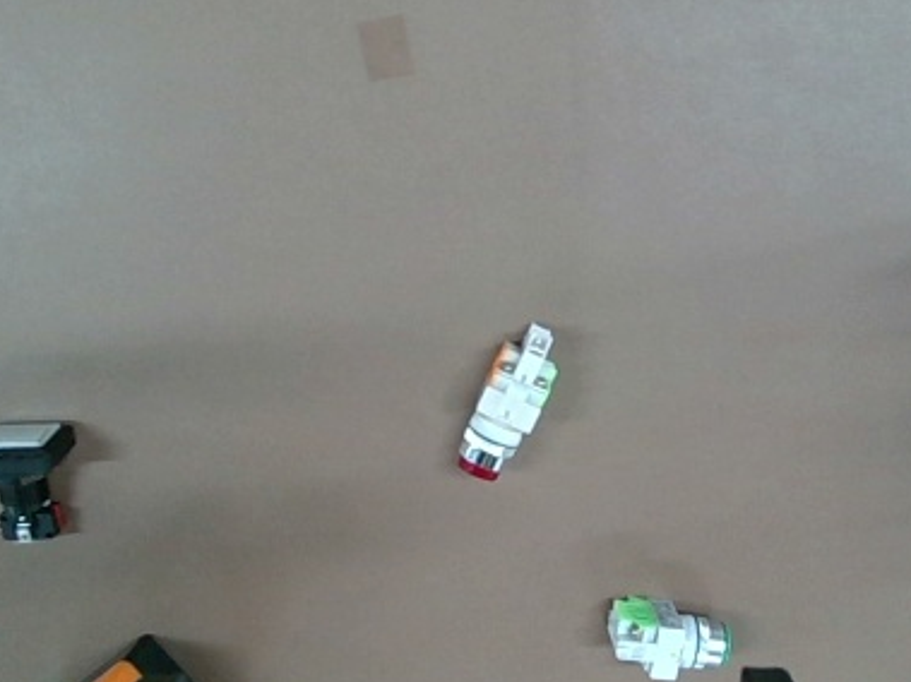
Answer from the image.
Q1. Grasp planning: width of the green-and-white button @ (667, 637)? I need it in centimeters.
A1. ~4.2 cm

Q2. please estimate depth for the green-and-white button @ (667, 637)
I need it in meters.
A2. ~0.488 m

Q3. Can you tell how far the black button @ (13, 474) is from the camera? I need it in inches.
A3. ~18.2 in

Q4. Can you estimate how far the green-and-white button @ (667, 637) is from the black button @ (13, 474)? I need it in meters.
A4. ~0.343 m

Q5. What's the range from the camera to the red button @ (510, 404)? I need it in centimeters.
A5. ~46.4 cm

